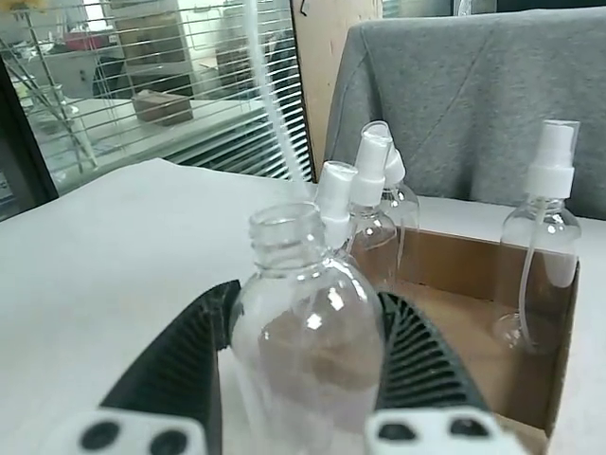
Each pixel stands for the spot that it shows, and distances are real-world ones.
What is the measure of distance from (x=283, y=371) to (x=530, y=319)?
0.228 m

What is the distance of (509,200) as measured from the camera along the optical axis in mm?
486

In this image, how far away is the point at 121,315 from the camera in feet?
1.227

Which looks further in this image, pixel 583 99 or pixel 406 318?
pixel 583 99

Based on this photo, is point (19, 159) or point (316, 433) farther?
point (19, 159)

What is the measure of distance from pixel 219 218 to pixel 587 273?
385mm

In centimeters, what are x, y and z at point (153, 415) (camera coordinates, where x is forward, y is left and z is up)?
(7.7, 2.8, -3.4)

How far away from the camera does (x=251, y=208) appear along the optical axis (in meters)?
0.538

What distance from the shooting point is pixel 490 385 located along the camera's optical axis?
272mm

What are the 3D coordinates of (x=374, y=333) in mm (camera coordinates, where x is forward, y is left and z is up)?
(118, -17, -29)

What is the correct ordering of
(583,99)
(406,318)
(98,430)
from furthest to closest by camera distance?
(583,99)
(406,318)
(98,430)

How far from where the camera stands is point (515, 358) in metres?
0.289

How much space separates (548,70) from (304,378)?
41.8 centimetres

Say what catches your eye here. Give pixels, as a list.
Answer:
- clear bottle [309,351]

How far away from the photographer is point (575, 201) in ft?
1.497

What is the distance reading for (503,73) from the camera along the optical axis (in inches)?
17.01

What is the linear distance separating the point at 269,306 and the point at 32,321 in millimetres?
356

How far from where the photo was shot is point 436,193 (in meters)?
0.541
